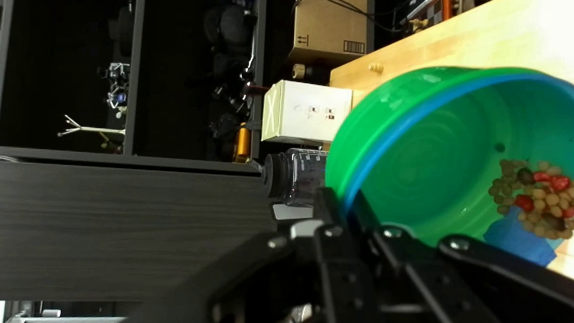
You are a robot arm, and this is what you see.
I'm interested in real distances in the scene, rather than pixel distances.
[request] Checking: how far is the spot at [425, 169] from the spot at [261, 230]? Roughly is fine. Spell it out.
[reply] one thousand seventy-eight millimetres
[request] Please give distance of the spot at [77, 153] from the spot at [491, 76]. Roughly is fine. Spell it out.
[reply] one thousand one hundred seventy-three millimetres
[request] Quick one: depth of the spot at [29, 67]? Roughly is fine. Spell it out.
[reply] one thousand one hundred forty-seven millimetres
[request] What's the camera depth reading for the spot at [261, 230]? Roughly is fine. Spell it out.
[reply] one thousand two hundred sixty-three millimetres
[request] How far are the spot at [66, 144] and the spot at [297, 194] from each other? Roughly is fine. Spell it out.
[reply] nine hundred fifty-one millimetres
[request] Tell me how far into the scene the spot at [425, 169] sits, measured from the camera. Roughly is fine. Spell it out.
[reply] two hundred nineteen millimetres
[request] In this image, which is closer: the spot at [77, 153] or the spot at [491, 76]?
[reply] the spot at [491, 76]
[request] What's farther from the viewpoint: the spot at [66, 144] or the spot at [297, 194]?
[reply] the spot at [66, 144]
